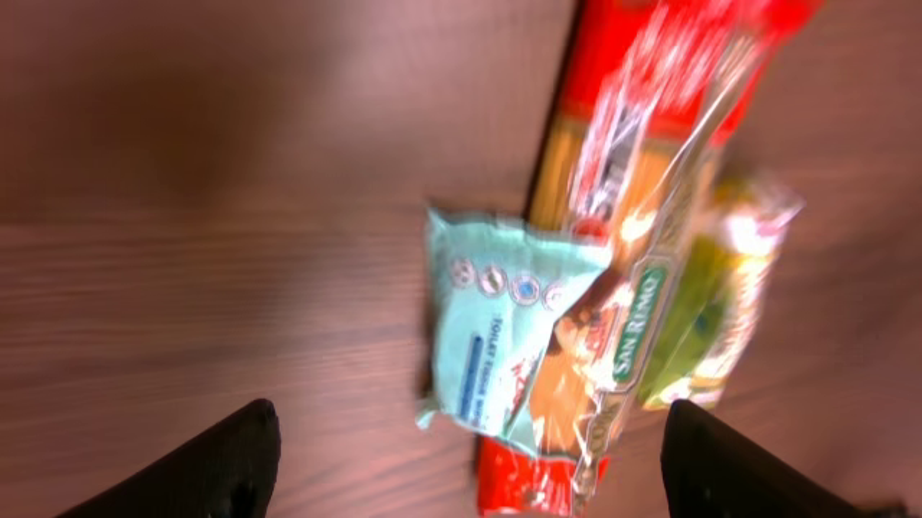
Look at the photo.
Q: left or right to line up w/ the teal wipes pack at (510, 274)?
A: right
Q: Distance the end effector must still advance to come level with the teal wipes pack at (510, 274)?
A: 11.7 centimetres
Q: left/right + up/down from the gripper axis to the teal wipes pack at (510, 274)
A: right by 2.2 centimetres, down by 2.7 centimetres
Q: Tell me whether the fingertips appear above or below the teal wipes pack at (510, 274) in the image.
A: below
